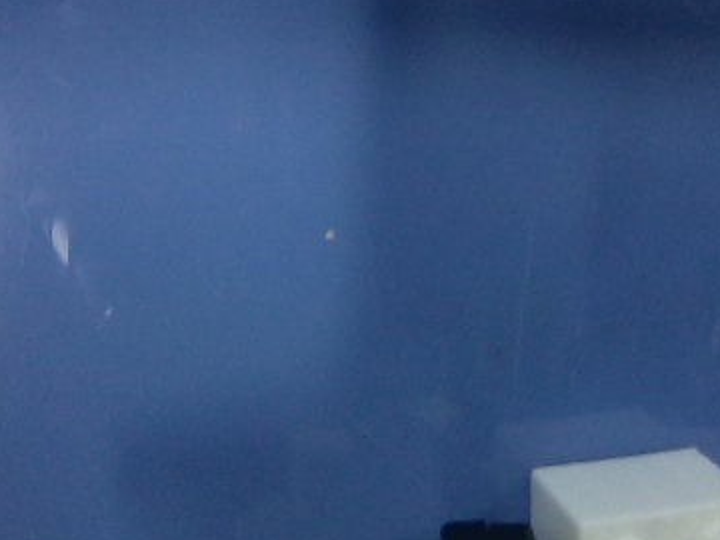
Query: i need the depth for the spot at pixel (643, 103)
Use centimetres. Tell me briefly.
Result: About 14.7 cm.
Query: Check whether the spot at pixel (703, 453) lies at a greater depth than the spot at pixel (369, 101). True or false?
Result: true
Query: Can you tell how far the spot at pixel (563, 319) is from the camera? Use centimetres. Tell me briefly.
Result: Its depth is about 15.3 cm.
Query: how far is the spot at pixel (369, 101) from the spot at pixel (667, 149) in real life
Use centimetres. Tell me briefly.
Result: That's roughly 5.1 cm.
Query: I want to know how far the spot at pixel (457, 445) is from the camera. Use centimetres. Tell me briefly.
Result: Roughly 15.4 cm.
